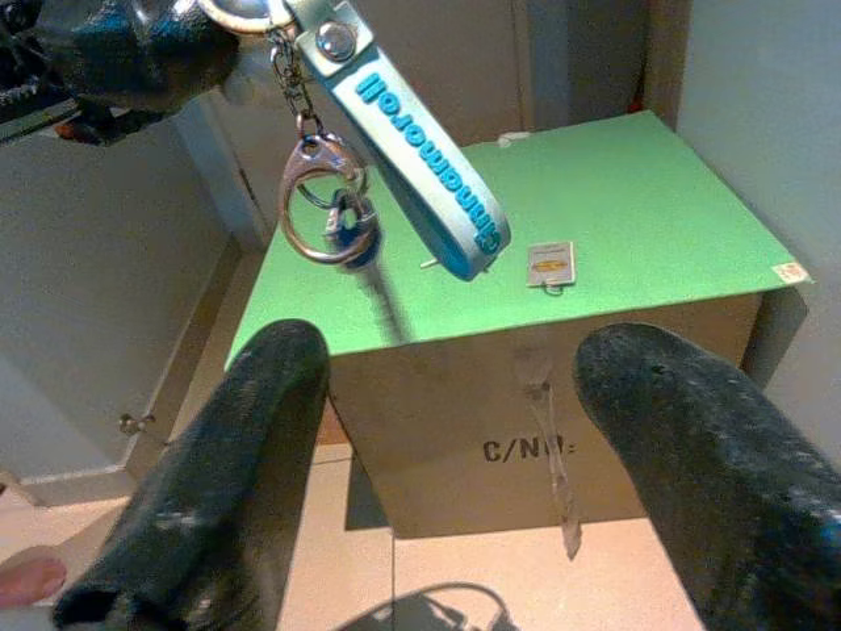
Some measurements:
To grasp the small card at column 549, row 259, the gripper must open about 4.8 centimetres.
